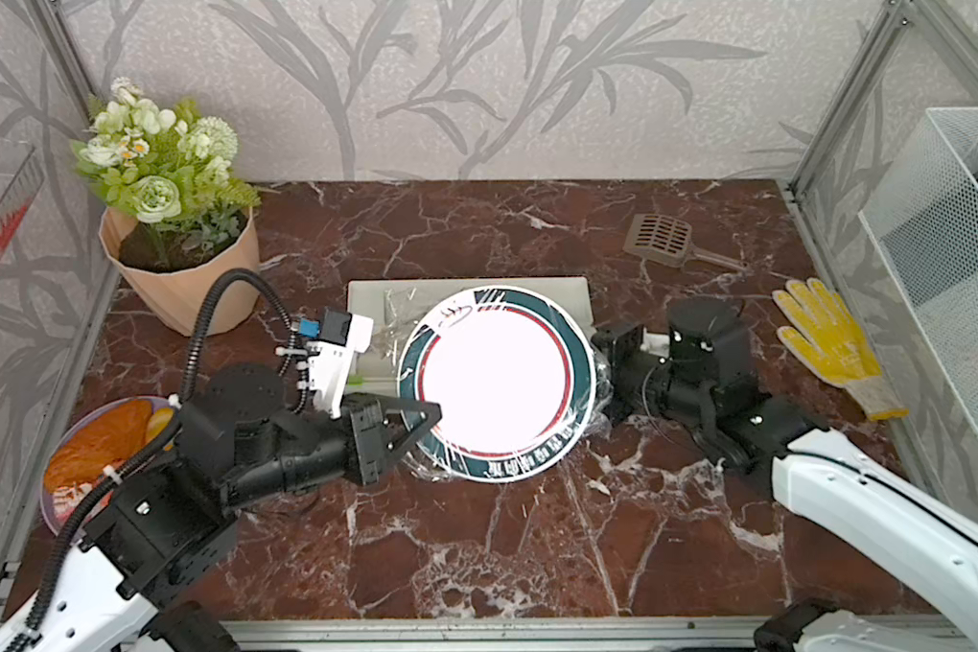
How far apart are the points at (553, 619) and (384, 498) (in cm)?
24.1
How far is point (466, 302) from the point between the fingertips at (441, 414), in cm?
10.6
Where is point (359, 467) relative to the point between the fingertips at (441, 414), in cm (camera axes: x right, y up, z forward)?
-6.6, -2.2, -8.5
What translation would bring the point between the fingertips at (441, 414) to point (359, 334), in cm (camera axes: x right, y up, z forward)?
-7.2, 7.8, -3.7
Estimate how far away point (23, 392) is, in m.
0.96
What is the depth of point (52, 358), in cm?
104.3
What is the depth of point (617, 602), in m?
0.81
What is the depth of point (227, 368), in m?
0.53
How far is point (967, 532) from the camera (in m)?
0.47
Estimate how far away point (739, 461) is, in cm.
59.7
